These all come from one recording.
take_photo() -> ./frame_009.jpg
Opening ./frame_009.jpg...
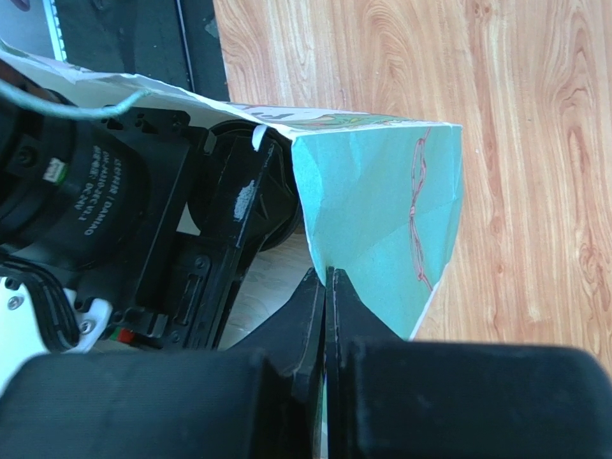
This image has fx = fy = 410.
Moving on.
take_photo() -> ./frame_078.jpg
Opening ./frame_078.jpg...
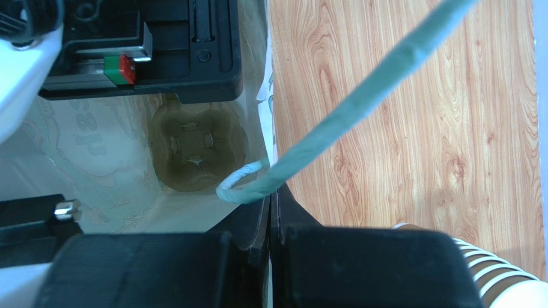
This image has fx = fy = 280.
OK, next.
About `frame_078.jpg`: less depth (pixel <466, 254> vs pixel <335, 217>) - pixel <466, 254>
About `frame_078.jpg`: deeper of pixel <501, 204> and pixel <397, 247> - pixel <501, 204>
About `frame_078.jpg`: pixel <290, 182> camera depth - 39.5 cm
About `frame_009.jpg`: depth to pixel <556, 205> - 43.7 cm
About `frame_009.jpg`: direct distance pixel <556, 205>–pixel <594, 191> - 4.5 cm
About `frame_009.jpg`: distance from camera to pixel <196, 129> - 17.8 cm
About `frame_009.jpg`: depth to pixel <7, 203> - 12.2 cm
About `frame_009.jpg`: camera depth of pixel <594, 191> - 43.5 cm
